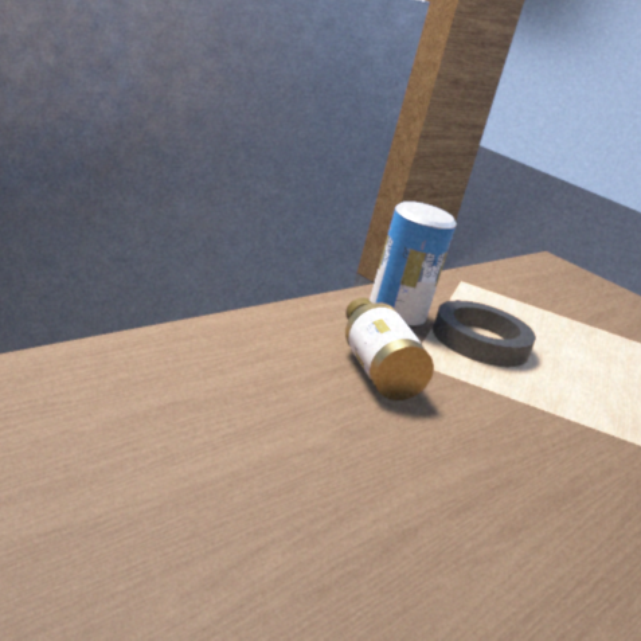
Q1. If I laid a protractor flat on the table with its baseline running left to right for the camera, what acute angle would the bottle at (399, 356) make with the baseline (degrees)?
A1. 73

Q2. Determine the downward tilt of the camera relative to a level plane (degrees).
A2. 24

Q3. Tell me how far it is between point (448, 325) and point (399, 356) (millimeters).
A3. 165

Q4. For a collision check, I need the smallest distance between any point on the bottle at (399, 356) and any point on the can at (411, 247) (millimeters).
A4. 49

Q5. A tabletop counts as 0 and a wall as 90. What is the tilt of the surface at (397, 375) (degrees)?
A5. 90

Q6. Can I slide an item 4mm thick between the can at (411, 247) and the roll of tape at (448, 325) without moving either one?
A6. yep

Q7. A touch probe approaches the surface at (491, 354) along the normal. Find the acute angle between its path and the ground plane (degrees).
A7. 0

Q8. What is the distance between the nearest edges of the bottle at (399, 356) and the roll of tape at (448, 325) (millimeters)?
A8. 80

